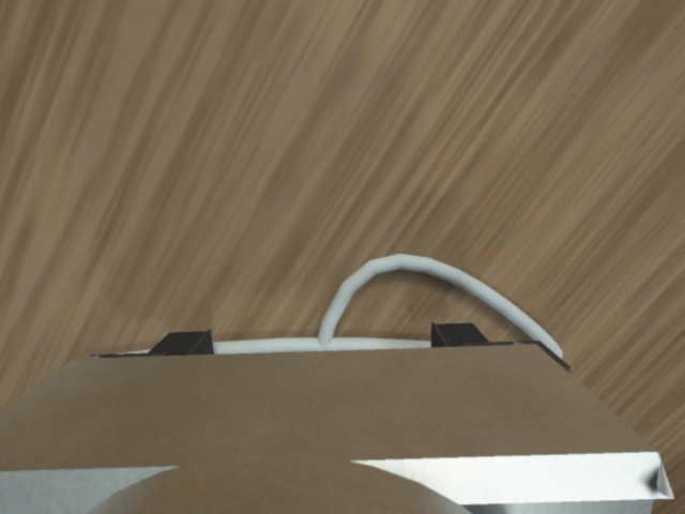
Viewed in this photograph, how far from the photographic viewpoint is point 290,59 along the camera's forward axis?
117mm

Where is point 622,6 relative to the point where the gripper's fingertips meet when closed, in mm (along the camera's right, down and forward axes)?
(104, -122, -17)

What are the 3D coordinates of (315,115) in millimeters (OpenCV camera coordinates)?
(-10, -50, 124)

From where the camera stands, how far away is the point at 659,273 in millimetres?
154

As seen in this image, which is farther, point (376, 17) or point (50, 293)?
point (50, 293)

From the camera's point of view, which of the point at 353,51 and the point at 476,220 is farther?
the point at 476,220

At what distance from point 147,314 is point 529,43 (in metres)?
0.18

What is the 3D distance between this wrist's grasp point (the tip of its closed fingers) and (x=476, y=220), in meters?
0.08

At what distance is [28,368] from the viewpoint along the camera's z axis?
5.79 inches

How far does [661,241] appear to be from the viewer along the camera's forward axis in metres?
0.15

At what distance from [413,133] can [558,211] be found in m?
0.07

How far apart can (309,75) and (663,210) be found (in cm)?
15.2

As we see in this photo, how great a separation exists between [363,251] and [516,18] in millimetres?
96

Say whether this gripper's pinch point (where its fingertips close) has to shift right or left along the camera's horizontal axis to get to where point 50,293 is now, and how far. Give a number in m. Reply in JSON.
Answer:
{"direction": "left", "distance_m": 0.107}

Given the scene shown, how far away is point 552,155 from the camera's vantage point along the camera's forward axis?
134 millimetres

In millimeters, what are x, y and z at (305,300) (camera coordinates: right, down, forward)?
(-15, 18, 146)

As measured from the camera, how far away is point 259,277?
14.1 cm

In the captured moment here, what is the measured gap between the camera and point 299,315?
5.83 inches

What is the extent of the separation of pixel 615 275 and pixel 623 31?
9.4 cm

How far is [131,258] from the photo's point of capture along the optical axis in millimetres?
135

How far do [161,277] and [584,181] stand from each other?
0.17 m

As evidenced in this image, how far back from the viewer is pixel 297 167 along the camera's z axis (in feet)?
0.42

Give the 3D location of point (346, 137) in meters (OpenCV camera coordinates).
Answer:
(0.001, -0.043, 0.127)
